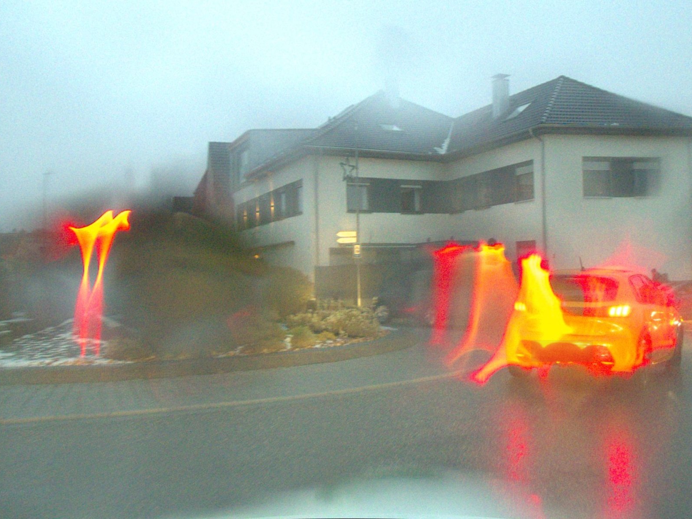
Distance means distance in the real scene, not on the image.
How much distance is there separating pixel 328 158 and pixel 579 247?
1259 cm

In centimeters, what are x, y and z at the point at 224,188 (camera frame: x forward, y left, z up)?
(5300, 926, 514)

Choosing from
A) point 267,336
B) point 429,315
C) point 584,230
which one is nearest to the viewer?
point 267,336

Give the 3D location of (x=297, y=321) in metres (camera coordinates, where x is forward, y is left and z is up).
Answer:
(13.13, 0.91, -1.12)

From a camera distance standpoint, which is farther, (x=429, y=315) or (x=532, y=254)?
(x=532, y=254)

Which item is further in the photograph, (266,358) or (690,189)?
(690,189)

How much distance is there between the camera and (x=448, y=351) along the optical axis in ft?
40.0

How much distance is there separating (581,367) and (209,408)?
4322 millimetres

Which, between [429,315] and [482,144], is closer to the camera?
[429,315]

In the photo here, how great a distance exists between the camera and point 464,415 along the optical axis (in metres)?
6.91

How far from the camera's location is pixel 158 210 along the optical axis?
193 ft

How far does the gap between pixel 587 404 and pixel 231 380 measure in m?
4.27

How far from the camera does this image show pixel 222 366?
31.2 feet

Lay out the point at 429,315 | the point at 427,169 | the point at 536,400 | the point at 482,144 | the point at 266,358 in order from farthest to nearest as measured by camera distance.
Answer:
the point at 427,169
the point at 482,144
the point at 429,315
the point at 266,358
the point at 536,400

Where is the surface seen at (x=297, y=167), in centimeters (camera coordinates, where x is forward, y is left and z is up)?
(3586, 248, 449)

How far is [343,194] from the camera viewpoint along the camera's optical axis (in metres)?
34.9

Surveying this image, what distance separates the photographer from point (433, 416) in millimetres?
6849

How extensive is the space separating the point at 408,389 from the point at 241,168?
39.8 meters

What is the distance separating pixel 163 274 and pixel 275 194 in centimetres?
2683

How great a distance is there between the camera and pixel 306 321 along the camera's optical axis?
13.3m

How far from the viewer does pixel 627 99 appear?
1272 inches

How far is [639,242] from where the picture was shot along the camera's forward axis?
30.6 meters

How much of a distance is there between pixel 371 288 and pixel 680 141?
49.7 feet
